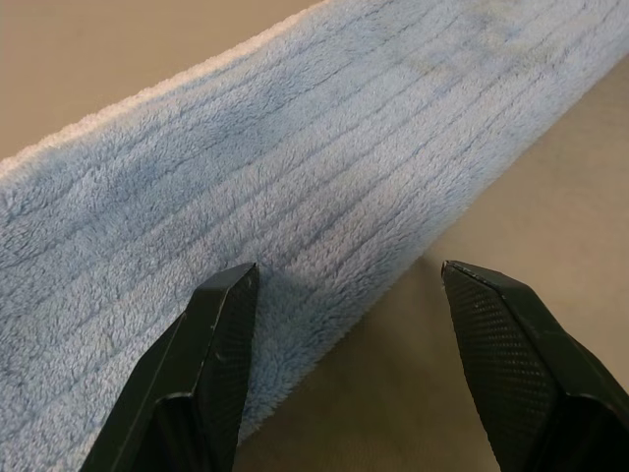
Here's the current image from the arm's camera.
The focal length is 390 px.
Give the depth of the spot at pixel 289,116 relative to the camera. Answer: 5.1 in
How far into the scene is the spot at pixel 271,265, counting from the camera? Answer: 4.2 in
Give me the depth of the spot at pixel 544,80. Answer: 6.0 in
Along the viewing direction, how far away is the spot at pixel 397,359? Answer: 3.8 in
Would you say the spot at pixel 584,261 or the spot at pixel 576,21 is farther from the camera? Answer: The spot at pixel 576,21
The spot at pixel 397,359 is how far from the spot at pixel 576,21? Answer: 6.5 in
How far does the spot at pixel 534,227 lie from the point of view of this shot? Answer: 4.8 in
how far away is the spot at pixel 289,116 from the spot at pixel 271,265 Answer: 2.1 in
